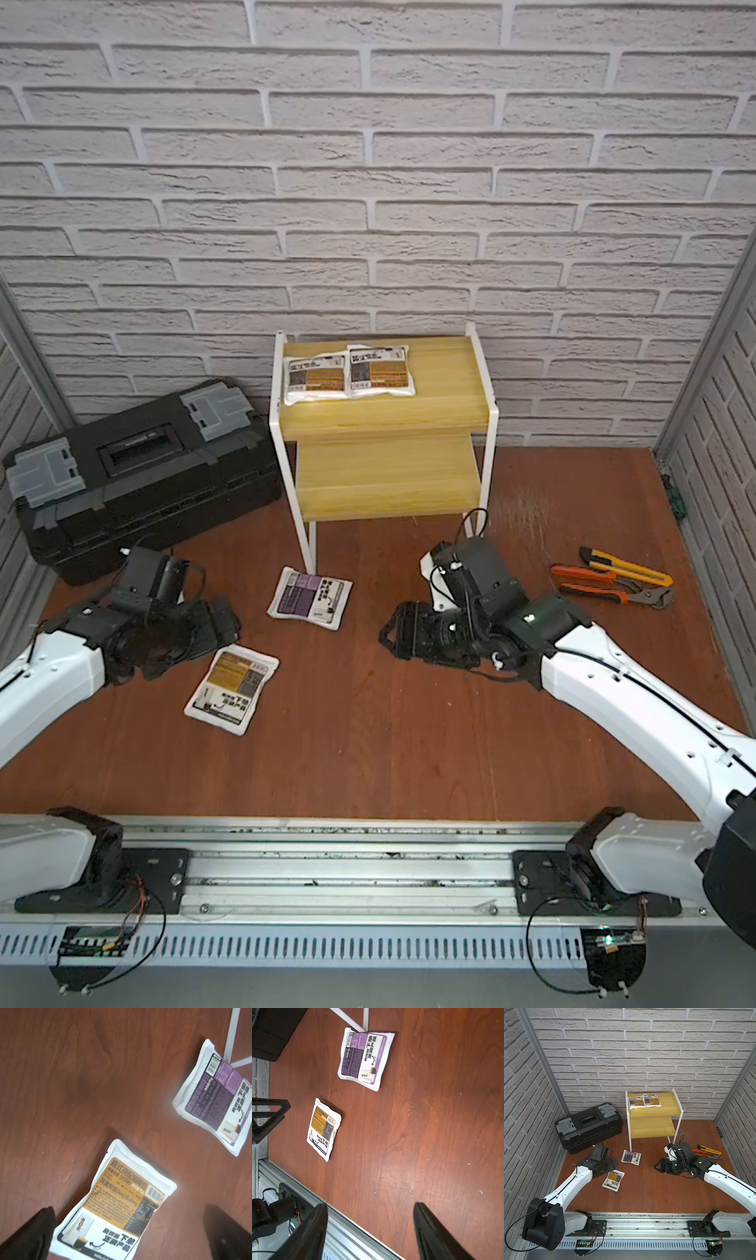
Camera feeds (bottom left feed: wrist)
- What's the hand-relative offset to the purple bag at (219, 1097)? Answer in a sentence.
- Reaching the purple bag at (219, 1097) means the fingers travel 4.4 inches right, 0.8 inches up and 5.1 inches forward.
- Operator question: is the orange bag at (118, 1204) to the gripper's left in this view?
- Yep
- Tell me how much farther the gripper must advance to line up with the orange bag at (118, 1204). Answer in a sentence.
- Measured along the approach axis, the fingertips are short of the orange bag at (118, 1204) by 2.0 inches.
